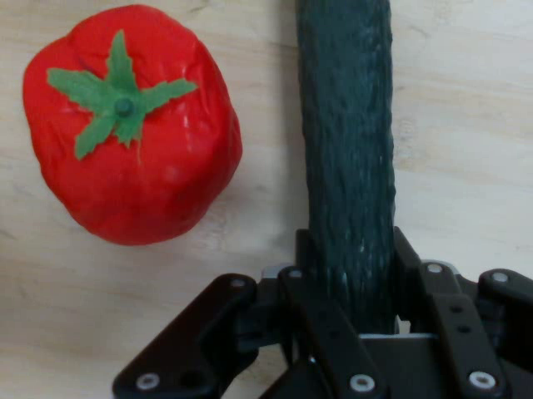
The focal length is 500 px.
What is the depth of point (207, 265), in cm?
21.3
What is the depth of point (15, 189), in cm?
21.5
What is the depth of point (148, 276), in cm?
21.0
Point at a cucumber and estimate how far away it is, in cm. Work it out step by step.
Position in the image: (345, 36)
Endpoints: (306, 168), (392, 164)
Size in the image = √((392 - 306)² + (168 - 164)²) = 86 px
Physical size ≈ 3.0 cm
Distance = focal length × physical size / size in the image = 500 × 3.0 / 86 = 17.4 cm
